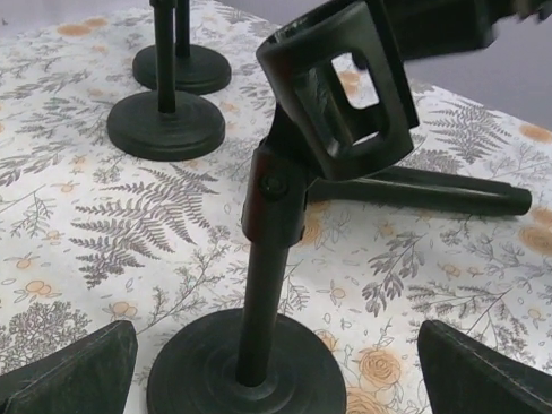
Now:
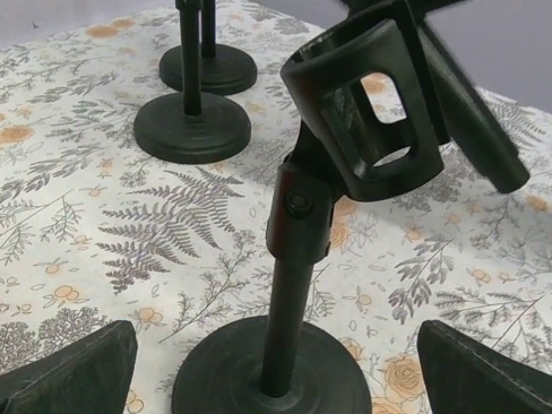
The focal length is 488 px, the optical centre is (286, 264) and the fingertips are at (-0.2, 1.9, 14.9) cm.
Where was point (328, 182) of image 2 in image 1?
[303, 164]
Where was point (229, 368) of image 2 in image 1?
[204, 359]
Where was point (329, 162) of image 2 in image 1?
[303, 143]
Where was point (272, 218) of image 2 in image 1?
[247, 204]
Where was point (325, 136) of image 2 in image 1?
[299, 116]
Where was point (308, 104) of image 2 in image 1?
[282, 85]
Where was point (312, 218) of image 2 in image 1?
[287, 201]
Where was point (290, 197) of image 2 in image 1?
[265, 179]
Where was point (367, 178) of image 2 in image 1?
[340, 157]
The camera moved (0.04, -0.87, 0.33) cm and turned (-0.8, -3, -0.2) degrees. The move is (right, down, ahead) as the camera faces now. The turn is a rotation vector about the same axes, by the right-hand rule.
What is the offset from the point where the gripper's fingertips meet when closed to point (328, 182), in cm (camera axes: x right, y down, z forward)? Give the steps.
In image 1: (303, 164)
Lens distortion: small
Corrected for the turn = (303, 164) rotated by (0.8, 3, 0.2) degrees = (329, 157)
Disparity in y = 157 − 182 = -25 px
Pixels from centre = 157 − 264 = -107 px
Depth = (focal length × move down − pixels from centre × move ahead) / disparity = (488 × (-0.87) − (-107) × 0.33) / (-25) = (-424.56 − (-35.31)) / (-25) = -389.25 / (-25) = 15.6 cm
Right of the camera = (x − centre x) × depth / focal length = (328 − 286) × 15.6 / 488 = 1.3 cm
Down from the camera = (y − centre y) × depth / focal length = (182 − 264) × 15.6 / 488 = -2.6 cm
From the fingertips = (right, down, depth) − fingertips = (1.3, -2.6, 15.6) − (-0.2, 1.9, 14.9) = (1.5, -4.5, 0.7) cm
Between the fingers? no
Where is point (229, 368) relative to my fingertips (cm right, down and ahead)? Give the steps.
In image 1: (204, 359)
Lens distortion: small
Corrected for the turn = (204, 359) rotated by (0.8, 3, 0.2) degrees = (230, 351)
Disparity in y = 351 − 368 = -17 px
Pixels from centre = 351 − 264 = 87 px
Depth = (focal length × move down − pixels from centre × move ahead) / disparity = (488 × (-0.87) − 87 × 0.33) / (-17) = (-424.56 − 28.71) / (-17) = -453.27 / (-17) = 26.7 cm
Right of the camera = (x − centre x) × depth / focal length = (229 − 286) × 26.7 / 488 = -3.1 cm
Down from the camera = (y − centre y) × depth / focal length = (368 − 264) × 26.7 / 488 = 5.7 cm
From the fingertips = (right, down, depth) − fingertips = (-3.1, 5.7, 26.7) − (-0.2, 1.9, 14.9) = (-2.9, 3.8, 11.8) cm
Between the fingers? no
